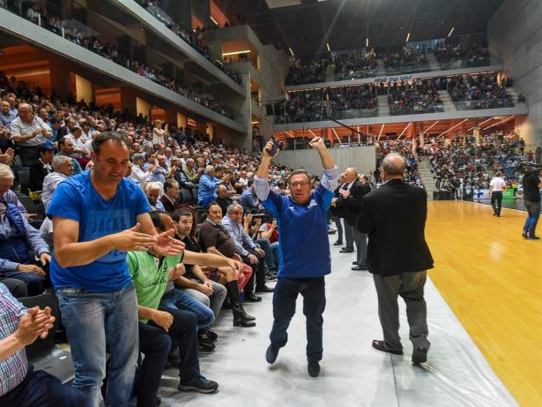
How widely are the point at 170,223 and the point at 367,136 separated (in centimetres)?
2381

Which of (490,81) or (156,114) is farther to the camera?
(490,81)

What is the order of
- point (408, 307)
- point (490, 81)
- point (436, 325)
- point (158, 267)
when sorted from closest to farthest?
1. point (158, 267)
2. point (408, 307)
3. point (436, 325)
4. point (490, 81)

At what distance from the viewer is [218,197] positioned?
786 cm

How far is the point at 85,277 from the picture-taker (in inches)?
71.7

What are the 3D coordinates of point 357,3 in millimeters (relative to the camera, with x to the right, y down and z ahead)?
(6478, -15020, 28259)

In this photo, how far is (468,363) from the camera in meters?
3.06

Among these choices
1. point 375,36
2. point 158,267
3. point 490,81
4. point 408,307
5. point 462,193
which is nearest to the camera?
point 158,267

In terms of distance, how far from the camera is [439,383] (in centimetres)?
279

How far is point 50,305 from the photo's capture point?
97.1 inches

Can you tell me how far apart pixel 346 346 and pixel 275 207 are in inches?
57.9

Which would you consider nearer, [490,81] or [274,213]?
[274,213]

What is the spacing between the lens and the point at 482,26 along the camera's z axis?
34178mm

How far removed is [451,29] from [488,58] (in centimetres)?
574

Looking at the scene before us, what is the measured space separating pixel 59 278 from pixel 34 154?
15.7ft

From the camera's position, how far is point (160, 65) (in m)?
20.9

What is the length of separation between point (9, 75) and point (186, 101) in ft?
25.6

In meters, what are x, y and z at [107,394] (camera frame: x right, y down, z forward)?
(-0.89, 1.04, 2.04)

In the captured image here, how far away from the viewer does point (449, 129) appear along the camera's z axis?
116ft

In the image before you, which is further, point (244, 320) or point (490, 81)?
point (490, 81)

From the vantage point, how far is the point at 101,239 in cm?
156

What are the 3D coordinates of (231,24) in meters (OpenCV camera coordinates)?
(-3.21, -14.45, 30.30)

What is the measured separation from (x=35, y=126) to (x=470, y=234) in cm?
947
